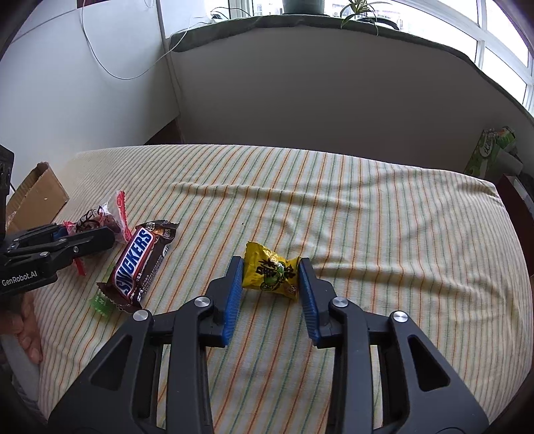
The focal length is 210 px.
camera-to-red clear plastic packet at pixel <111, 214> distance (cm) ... 13.5
